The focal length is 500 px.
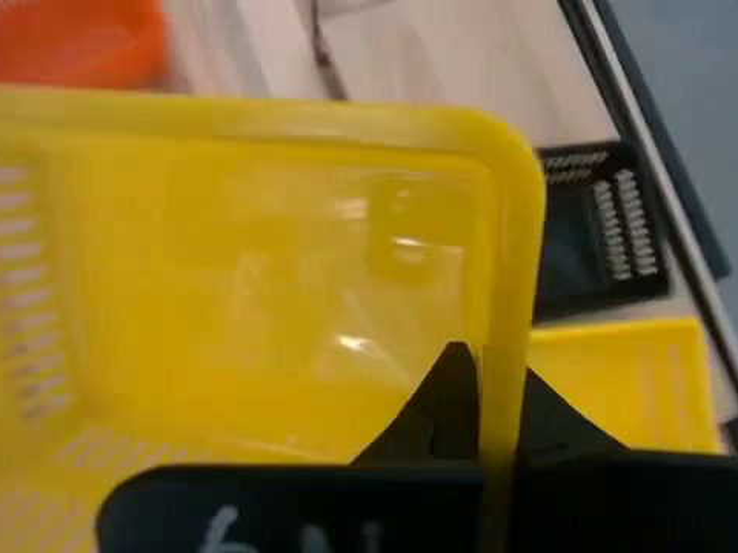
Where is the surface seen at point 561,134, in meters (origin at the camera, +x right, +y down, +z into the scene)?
(0.154, -0.113, 0.382)

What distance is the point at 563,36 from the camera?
1.290ft

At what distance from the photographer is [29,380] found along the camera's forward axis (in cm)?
18.2

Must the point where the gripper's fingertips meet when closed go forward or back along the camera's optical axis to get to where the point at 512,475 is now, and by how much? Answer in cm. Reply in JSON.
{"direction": "back", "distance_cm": 4.4}

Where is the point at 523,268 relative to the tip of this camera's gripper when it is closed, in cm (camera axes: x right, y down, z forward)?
(-0.2, -2.0, -4.7)

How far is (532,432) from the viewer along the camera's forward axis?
6.4 cm

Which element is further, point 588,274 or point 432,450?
point 588,274

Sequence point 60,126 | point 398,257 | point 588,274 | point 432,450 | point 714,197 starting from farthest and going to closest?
point 714,197 → point 588,274 → point 398,257 → point 60,126 → point 432,450

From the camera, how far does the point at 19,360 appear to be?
0.588ft

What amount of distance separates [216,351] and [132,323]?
0.034m

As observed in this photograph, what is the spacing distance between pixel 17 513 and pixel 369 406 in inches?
4.45

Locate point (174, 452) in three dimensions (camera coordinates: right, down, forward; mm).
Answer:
(-70, 64, 186)

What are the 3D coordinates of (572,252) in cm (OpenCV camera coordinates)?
(15.6, -1.8, 36.6)

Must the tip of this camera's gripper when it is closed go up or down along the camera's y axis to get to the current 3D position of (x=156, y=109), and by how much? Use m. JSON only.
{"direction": "up", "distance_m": 0.044}

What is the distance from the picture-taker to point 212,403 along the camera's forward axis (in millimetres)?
194

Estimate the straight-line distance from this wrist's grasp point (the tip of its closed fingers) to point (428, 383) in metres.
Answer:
0.028

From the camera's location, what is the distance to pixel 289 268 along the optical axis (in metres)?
0.179

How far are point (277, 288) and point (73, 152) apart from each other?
84mm

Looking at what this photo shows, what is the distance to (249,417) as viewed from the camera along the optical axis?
19.1 cm

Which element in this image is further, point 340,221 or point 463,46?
point 463,46

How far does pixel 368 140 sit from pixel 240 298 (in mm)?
131

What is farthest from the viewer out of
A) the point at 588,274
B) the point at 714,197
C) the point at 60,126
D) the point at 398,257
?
the point at 714,197

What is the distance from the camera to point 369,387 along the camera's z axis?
18.1cm

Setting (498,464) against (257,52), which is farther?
(257,52)

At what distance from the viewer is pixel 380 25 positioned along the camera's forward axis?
14.66 inches

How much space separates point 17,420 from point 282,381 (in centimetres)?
8.8

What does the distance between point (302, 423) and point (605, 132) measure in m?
0.343
